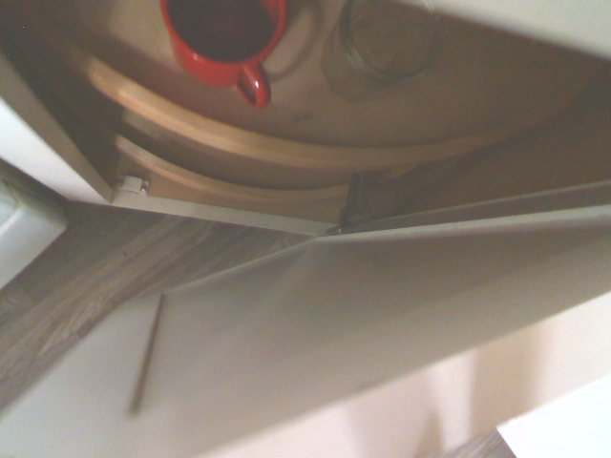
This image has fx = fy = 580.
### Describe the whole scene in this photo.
The photo looks down into an open corner cabinet with curved wooden-edged shelves, where a mug and a clear glass container stand. A pale hinged door hangs open in front of it. Part of a wood-look floor shows below.

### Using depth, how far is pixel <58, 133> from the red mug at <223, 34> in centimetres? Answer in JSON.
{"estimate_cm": 16.3}

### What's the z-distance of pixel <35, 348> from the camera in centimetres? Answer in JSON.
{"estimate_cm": 84.4}

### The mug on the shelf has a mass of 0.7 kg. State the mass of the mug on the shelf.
The mug has a mass of 0.7 kg.

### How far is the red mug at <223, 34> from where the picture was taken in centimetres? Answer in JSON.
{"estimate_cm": 49.0}

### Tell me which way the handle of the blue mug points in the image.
The mug is red; its handle points down.

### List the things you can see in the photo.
There is a red mug, a clear glass container, curved wooden-edged shelves, an open pale cabinet door with a hinge, and a wood-look floor.

